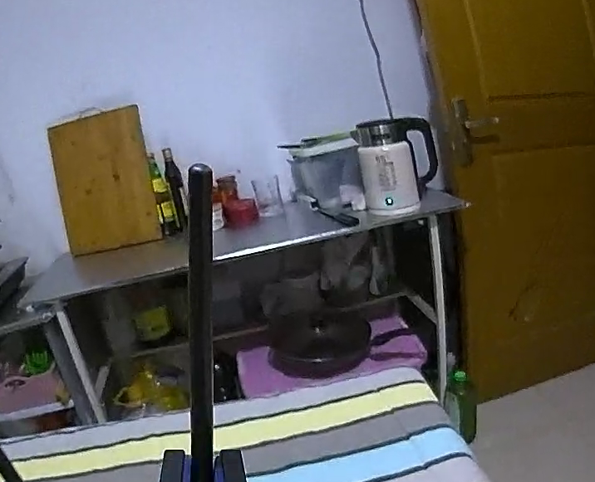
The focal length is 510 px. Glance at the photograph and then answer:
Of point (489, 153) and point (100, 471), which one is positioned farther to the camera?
point (489, 153)

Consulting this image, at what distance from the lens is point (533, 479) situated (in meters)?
1.244

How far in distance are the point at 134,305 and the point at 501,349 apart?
1211mm

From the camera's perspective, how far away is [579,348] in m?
1.683

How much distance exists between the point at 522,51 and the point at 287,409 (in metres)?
1.321

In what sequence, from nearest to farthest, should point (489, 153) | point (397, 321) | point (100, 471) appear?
point (100, 471) < point (489, 153) < point (397, 321)

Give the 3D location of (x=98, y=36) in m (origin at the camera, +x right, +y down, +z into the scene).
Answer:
(-0.603, -0.692, 1.485)

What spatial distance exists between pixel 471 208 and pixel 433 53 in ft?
1.483

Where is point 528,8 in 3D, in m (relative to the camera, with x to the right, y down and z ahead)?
(0.736, -0.736, 1.349)

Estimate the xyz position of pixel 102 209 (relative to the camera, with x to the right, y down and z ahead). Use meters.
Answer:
(-0.609, -0.113, 1.539)

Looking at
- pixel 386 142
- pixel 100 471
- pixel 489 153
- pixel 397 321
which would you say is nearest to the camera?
pixel 100 471

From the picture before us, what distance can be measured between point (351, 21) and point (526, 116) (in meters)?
0.640

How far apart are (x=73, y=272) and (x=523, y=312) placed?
56.13 inches

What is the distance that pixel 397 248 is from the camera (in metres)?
1.719

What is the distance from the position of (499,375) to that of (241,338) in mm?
887

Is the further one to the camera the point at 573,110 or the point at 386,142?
the point at 573,110

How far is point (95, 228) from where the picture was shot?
5.088ft

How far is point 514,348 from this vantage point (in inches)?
62.99

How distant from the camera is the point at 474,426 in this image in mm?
1465

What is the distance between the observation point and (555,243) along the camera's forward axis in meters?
1.551

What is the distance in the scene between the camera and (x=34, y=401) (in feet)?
3.927

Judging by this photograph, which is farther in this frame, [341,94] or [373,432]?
[341,94]

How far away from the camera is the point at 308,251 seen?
5.501 feet
